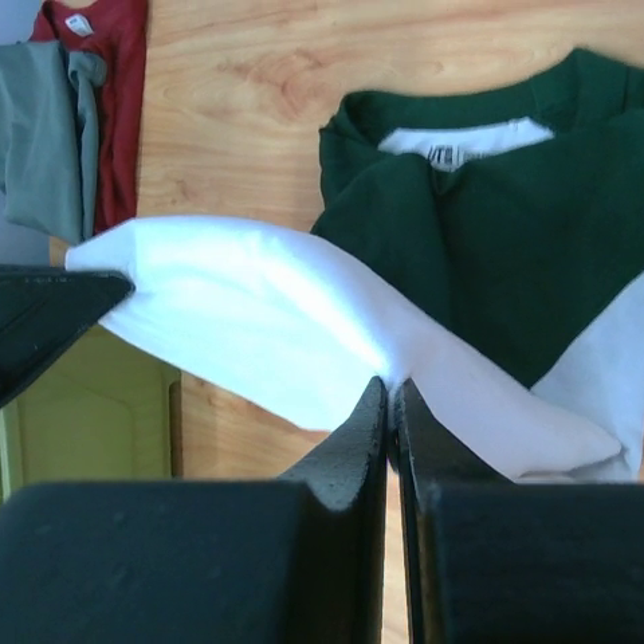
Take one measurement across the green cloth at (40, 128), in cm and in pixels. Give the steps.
Real size ≈ 18.8 cm
Edge pixels: (40, 43), (40, 230)
Apparent size = 230 - 43 = 187 px
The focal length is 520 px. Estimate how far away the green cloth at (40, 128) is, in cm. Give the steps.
Distance = focal length * real size / apparent size = 520 * 18.8 / 187 = 52.3 cm
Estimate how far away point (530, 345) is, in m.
0.322
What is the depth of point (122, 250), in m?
0.255
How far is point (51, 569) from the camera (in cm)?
3.1
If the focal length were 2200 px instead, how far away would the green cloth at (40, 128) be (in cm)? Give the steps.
Distance = focal length * real size / apparent size = 2200 * 18.8 / 187 = 221.2 cm
